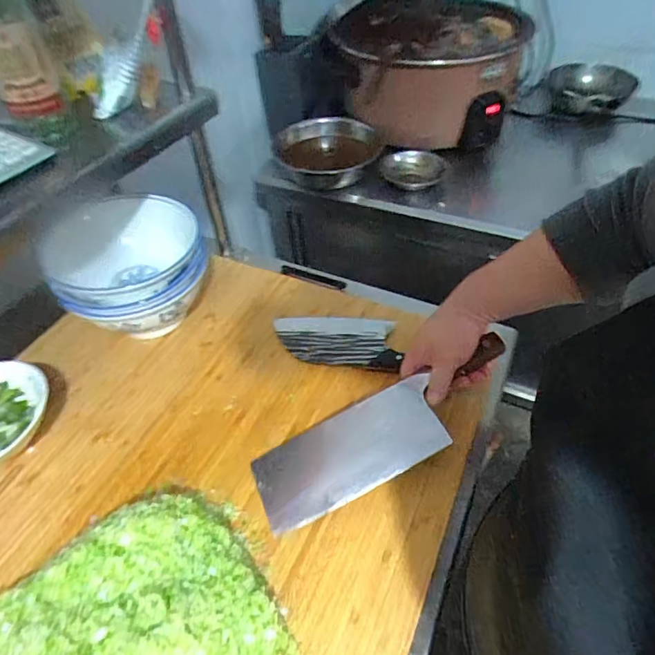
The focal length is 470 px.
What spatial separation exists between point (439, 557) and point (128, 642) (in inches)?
12.04

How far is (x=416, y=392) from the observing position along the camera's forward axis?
0.565 meters

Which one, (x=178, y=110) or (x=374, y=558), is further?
(x=178, y=110)

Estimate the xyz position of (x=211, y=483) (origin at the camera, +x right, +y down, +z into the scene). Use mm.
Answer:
(-139, 186, 558)

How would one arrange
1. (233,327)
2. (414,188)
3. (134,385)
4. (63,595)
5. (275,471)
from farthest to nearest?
1. (414,188)
2. (233,327)
3. (134,385)
4. (275,471)
5. (63,595)

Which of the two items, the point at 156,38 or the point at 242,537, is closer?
the point at 242,537

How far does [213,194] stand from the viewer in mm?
822

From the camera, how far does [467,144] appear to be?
1.166 m

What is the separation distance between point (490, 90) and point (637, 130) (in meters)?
0.467

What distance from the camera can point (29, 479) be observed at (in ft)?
1.839

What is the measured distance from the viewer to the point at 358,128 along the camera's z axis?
46.26 inches

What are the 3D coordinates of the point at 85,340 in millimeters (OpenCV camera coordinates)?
(-364, 19, 701)

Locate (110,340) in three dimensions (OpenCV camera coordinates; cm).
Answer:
(-32.4, 2.0, 69.9)

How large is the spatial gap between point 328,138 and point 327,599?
3.553 feet

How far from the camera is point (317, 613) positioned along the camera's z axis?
1.515ft

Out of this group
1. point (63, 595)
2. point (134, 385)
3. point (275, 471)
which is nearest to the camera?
point (63, 595)

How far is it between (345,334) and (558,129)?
2.852ft

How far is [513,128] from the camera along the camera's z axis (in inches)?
49.38

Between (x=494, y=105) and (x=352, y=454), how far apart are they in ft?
3.122

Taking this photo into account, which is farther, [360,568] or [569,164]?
[569,164]

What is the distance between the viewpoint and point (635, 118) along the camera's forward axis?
4.008 ft

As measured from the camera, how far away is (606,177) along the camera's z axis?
127.0cm

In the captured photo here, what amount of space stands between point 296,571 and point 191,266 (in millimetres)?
402
